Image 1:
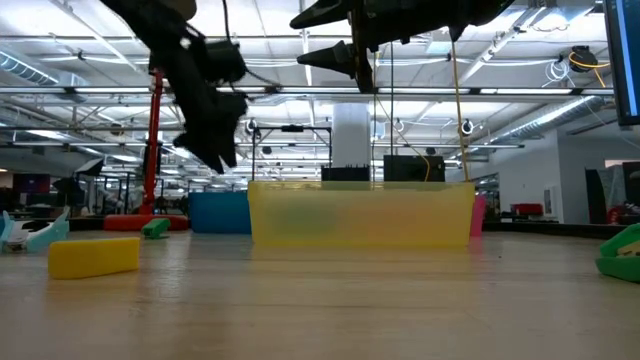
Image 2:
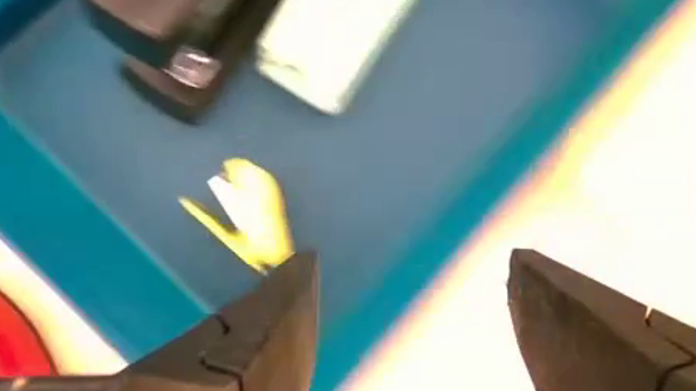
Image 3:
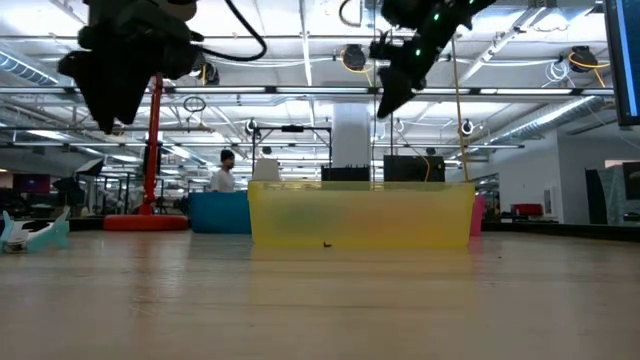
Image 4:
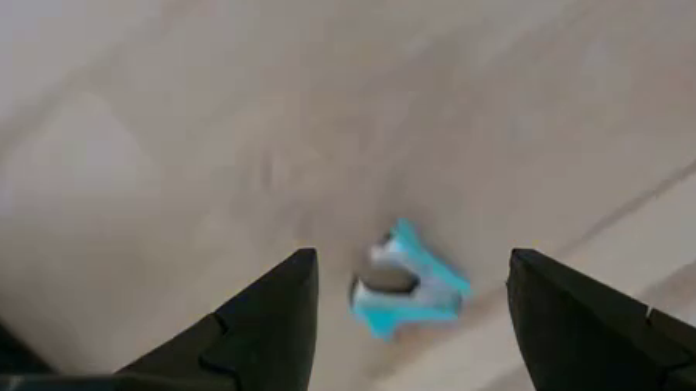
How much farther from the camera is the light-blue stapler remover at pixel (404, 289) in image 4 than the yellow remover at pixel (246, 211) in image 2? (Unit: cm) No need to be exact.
4 cm

